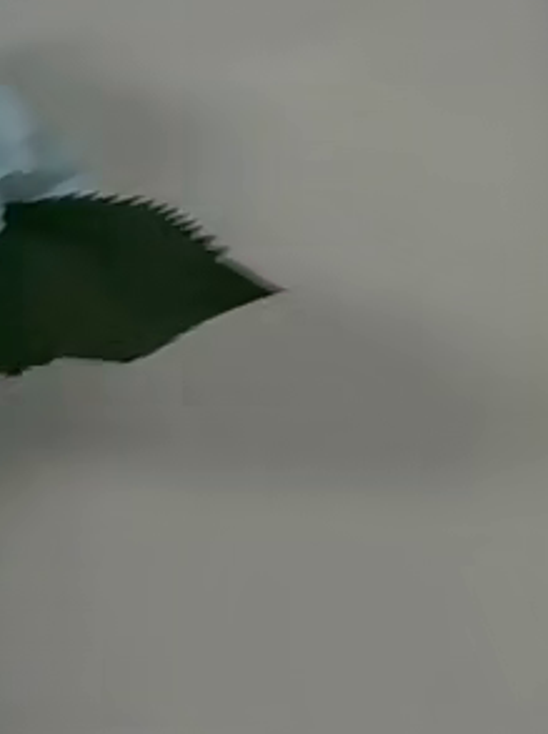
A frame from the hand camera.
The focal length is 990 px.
Seen from the camera, the spot at (421, 196) lies at a depth of 23cm.
distance from the spot at (506, 367) to the spot at (208, 482) is roughly 8cm
The real-world distance between the spot at (284, 502) and the spot at (406, 134) is approximately 9cm.
The 3D distance between the spot at (524, 179) and the spot at (421, 196) comes to 2cm.
The camera is separated from the spot at (208, 482) by 25cm.
The distance between the lens and the spot at (284, 502) is 24cm.
The z-distance from the camera to the spot at (284, 341) is 24cm.
